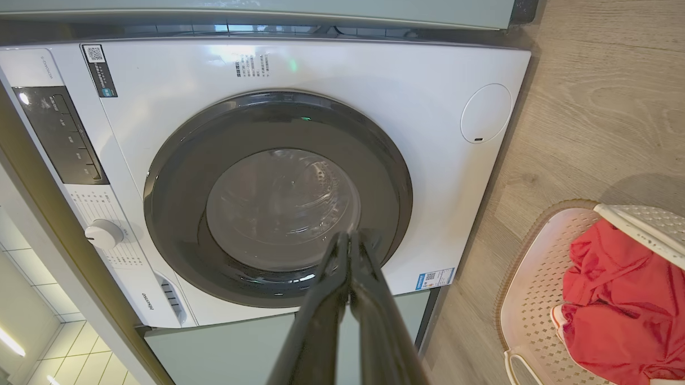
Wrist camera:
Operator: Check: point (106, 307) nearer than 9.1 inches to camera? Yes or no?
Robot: No
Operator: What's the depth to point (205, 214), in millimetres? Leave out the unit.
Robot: 543
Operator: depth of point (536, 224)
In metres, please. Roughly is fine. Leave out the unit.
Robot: 0.37
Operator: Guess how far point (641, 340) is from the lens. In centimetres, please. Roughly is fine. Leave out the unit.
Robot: 31
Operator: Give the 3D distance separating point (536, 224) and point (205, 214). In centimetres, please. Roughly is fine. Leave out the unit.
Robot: 56
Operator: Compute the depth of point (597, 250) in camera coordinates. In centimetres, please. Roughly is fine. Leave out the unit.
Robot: 35
